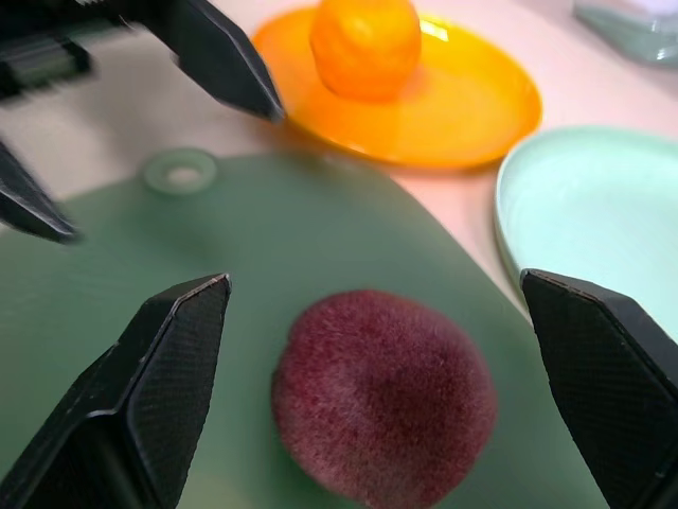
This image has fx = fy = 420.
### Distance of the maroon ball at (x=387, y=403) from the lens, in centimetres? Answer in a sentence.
The maroon ball at (x=387, y=403) has a depth from the camera of 11.0 cm.

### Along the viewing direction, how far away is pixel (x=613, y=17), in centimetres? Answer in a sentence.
Pixel (x=613, y=17) sits 43.6 cm from the camera.

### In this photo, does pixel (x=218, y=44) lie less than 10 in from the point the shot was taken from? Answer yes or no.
Yes

